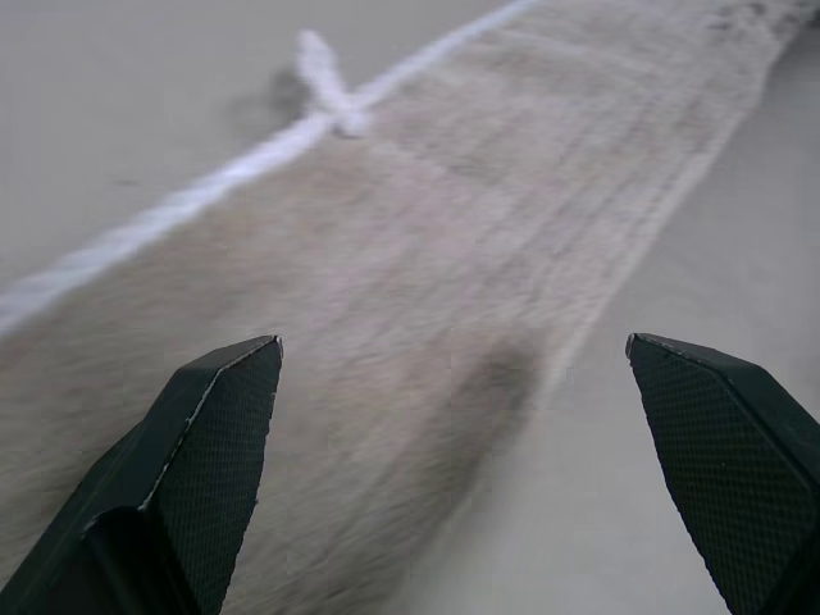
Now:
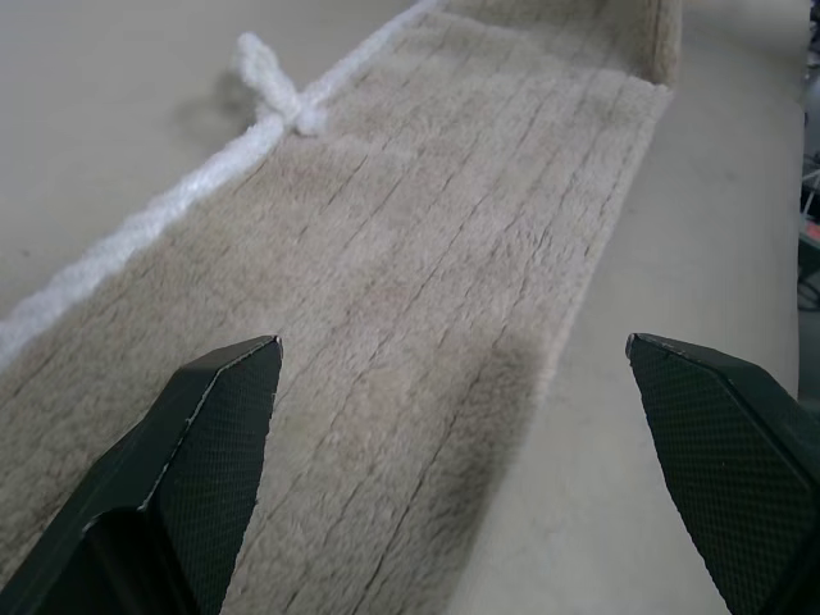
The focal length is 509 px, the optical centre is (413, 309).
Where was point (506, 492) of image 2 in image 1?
hidden
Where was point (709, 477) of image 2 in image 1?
on the gripper
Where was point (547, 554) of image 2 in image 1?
hidden
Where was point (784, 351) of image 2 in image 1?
out of view
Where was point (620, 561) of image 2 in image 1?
hidden
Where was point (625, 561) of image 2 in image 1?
hidden
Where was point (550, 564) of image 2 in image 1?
hidden
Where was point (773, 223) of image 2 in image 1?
out of view
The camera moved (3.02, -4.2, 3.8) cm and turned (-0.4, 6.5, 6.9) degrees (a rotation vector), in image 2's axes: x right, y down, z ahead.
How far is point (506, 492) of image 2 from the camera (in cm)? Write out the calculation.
Match in image 1: hidden, so can't triangulate
Depth ≈ 11.7 cm
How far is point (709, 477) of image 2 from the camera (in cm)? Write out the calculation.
Match in image 1: it moves with the camera, so can't triangulate
Depth ≈ 7.4 cm
